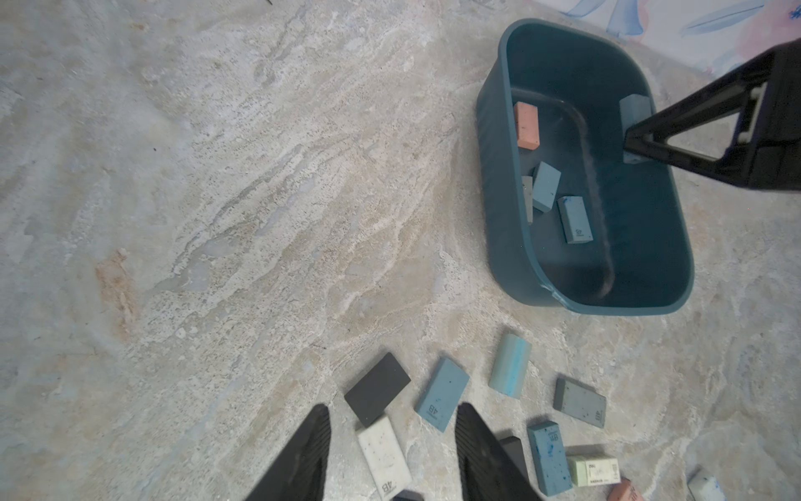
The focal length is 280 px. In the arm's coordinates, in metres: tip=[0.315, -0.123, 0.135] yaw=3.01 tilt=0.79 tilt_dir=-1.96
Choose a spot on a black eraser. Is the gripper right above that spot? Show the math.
Black eraser: at (382, 383)
Spot straight below the gripper: (354, 375)
Error right in the image ≈ 0.020 m
Error up in the image ≈ -0.004 m
Image right, in the arm's axes = (cos(yaw), sin(yaw)) = (cos(3.01), sin(3.01)) = (-0.991, 0.131)
Image up, in the arm's axes = (-sin(yaw), cos(yaw)) = (-0.131, -0.991)
Move = error right × image right + error up × image up = 0.020 × (-0.991, 0.131) + (-0.004) × (-0.131, -0.991) = (-0.019, 0.007) m
Target = tip + move = (0.315, -0.123) + (-0.019, 0.007) = (0.296, -0.116) m
Distance to move = √((-0.019)² + 0.007²) = 0.02025 m
Lined up (within 0.02 m)? 0.02025 ≥ 0.02, so no
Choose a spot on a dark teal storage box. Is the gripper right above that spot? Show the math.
Dark teal storage box: at (627, 274)
Spot straight below the gripper: (354, 375)
Error right in the image ≈ 0.254 m
Error up in the image ≈ 0.080 m
Image right, in the arm's axes = (cos(yaw), sin(yaw)) = (cos(3.01), sin(3.01)) = (-0.991, 0.131)
Image up, in the arm's axes = (-sin(yaw), cos(yaw)) = (-0.131, -0.991)
Move = error right × image right + error up × image up = 0.254 × (-0.991, 0.131) + 0.080 × (-0.131, -0.991) = (-0.262, -0.046) m
Target = tip + move = (0.315, -0.123) + (-0.262, -0.046) = (0.053, -0.169) m
Distance to move = √((-0.262)² + (-0.046)²) = 0.266 m
Lined up (within 0.02 m)? 0.266 ≥ 0.02, so no
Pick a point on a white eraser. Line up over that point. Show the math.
White eraser: at (699, 484)
Spot straight below the gripper: (354, 375)
Error right in the image ≈ 0.312 m
Error up in the image ≈ -0.093 m
Image right, in the arm's axes = (cos(yaw), sin(yaw)) = (cos(3.01), sin(3.01)) = (-0.991, 0.131)
Image up, in the arm's axes = (-sin(yaw), cos(yaw)) = (-0.131, -0.991)
Move = error right × image right + error up × image up = 0.312 × (-0.991, 0.131) + (-0.093) × (-0.131, -0.991) = (-0.297, 0.133) m
Target = tip + move = (0.315, -0.123) + (-0.297, 0.133) = (0.018, 0.010) m
Distance to move = √((-0.297)² + 0.133²) = 0.325 m
Lined up to begin with (within 0.02 m)? 0.325 ≥ 0.02, so no
